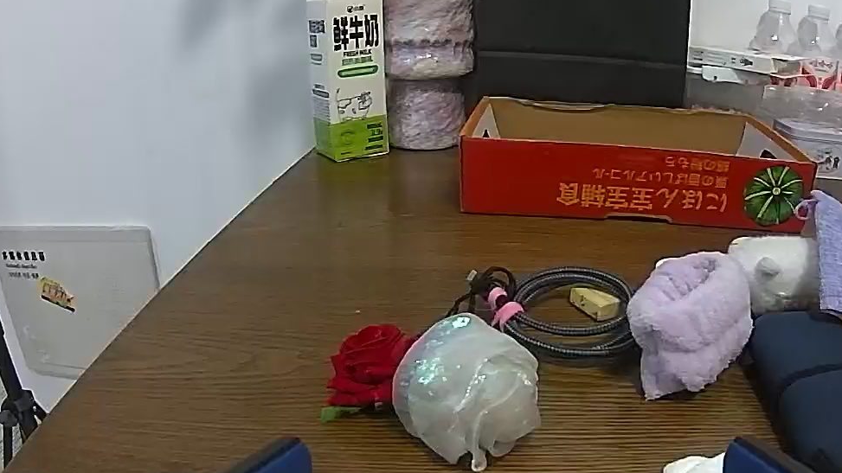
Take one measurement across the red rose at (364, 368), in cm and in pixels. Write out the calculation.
Actual size ≈ 4.4 cm
Opposite edges: (349, 407), (383, 324)
Size in pixels = √((383 − 349)² + (407 − 324)²) = 90 px
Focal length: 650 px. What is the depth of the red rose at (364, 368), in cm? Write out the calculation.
Distance = focal length × actual size / size in pixels = 650 × 4.4 / 90 = 31.8 cm
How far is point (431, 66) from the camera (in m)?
0.728
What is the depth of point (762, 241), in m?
0.404
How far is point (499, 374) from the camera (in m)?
0.261
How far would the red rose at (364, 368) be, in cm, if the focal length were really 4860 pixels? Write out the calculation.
Distance = focal length × actual size / size in pixels = 4860 × 4.4 / 90 = 237.6 cm
